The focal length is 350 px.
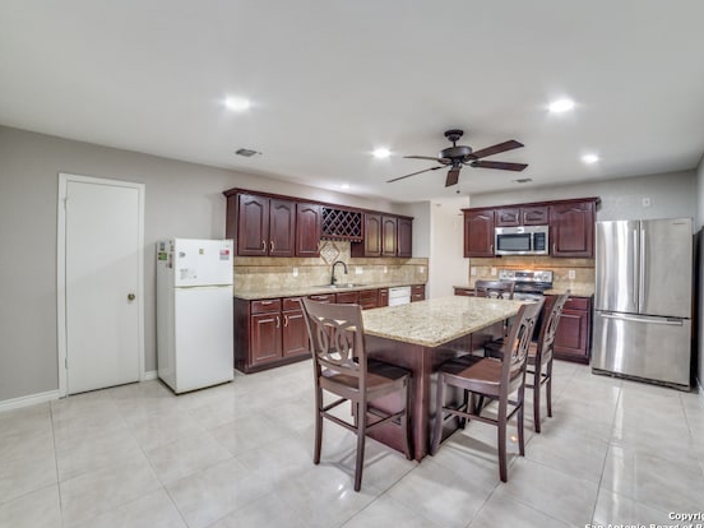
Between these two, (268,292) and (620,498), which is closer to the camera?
(620,498)

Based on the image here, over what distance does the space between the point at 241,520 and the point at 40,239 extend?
302cm

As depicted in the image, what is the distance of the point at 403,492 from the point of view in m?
2.00

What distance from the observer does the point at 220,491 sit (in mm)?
1984

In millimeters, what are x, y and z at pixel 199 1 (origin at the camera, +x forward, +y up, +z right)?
(1519, 1149, -671)

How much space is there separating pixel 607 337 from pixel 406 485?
10.9ft

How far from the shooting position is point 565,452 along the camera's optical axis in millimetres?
2455

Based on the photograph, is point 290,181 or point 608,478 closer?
point 608,478

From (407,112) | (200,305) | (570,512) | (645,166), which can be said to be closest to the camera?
(570,512)

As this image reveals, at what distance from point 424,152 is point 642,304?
2.87 meters

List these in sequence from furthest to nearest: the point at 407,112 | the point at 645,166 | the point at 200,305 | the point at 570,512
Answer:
1. the point at 645,166
2. the point at 200,305
3. the point at 407,112
4. the point at 570,512

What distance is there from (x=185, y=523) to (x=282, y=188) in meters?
3.97

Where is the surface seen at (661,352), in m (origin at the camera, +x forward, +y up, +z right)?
(3.80, -0.92, 3.21)

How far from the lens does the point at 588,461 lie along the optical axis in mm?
2353

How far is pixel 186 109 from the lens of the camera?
2606 mm

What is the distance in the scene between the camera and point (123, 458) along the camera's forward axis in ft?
7.53

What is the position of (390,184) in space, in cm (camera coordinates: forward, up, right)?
(522, 118, 56)

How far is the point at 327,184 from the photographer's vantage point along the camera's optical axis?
521 centimetres

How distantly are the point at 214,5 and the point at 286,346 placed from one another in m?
3.45

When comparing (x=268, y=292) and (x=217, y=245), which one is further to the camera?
(x=268, y=292)

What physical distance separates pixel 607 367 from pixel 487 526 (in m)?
3.20

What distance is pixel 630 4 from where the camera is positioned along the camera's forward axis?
61.8 inches

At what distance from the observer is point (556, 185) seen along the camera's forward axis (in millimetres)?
5196
